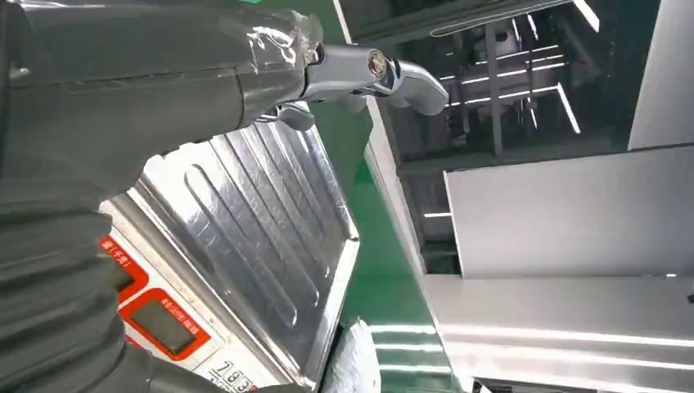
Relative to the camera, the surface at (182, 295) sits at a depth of 23.2 centimetres.
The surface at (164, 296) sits 22.4 centimetres from the camera.
